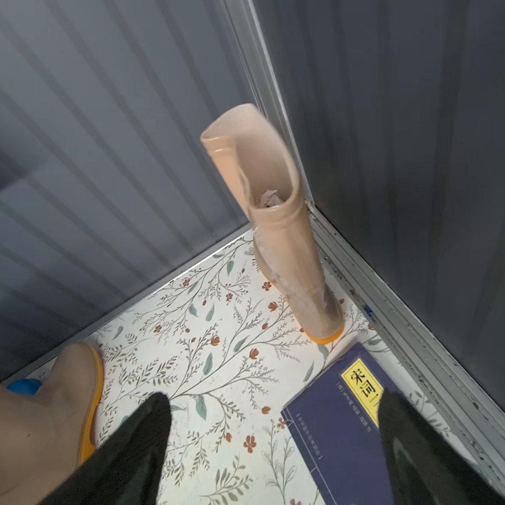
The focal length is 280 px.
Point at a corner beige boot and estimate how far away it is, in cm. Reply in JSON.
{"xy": [246, 150], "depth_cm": 24.1}
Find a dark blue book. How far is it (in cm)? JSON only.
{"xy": [330, 416], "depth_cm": 32.9}
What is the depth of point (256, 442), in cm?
35.1
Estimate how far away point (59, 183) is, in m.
0.43
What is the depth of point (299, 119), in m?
0.43
